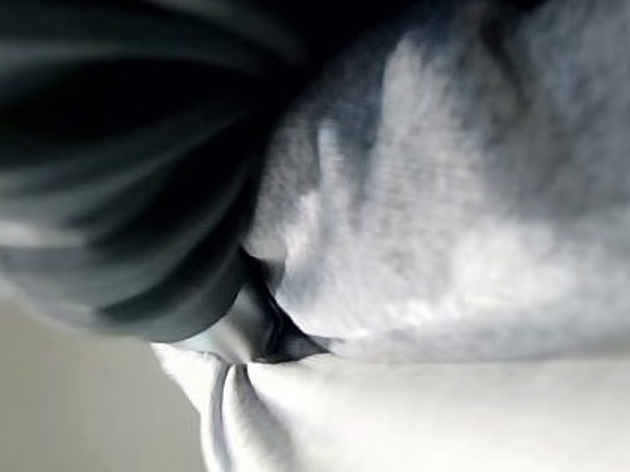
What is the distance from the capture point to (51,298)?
0.247 feet

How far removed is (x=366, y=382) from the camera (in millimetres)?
77

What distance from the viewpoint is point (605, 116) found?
61 millimetres

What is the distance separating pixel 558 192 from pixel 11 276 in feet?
0.260

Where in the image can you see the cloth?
(519,271)

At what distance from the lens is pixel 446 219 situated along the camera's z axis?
63 millimetres

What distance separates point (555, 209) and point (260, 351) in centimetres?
6.2

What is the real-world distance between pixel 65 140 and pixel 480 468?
0.067 metres

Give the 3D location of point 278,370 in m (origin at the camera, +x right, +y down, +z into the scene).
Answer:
(-0.007, 0.027, 0.091)

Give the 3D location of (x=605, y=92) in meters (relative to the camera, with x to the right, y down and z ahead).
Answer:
(0.037, -0.018, 0.060)

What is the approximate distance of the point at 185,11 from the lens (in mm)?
56

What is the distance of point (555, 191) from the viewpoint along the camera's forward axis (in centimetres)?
6.1

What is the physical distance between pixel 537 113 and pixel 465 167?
1.2cm

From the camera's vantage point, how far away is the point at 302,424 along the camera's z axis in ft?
0.274

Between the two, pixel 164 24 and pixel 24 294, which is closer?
pixel 164 24

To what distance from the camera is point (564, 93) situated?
0.061 m
